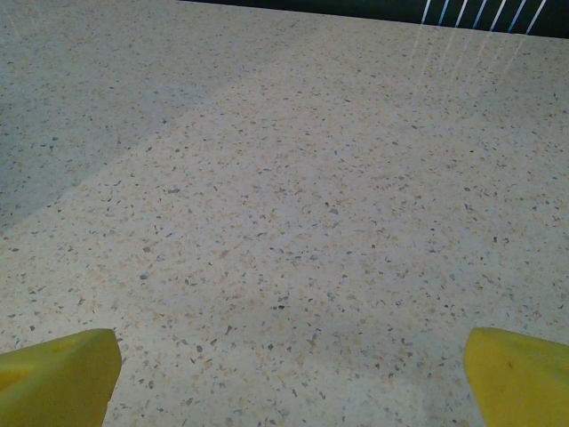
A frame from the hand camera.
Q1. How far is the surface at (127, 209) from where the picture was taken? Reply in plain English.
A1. Relative to the camera, the surface at (127, 209) sits at a depth of 8.3 inches.

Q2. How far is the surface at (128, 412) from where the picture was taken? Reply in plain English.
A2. Relative to the camera, the surface at (128, 412) sits at a depth of 5.7 inches.

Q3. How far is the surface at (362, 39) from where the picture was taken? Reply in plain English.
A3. Relative to the camera, the surface at (362, 39) sits at a depth of 13.8 inches.

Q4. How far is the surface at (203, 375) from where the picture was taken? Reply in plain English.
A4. Relative to the camera, the surface at (203, 375) sits at a depth of 6.1 inches.

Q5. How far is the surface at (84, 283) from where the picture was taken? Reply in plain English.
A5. Relative to the camera, the surface at (84, 283) sits at a depth of 7.1 inches.

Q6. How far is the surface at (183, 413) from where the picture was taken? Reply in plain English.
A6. Relative to the camera, the surface at (183, 413) sits at a depth of 5.7 inches.

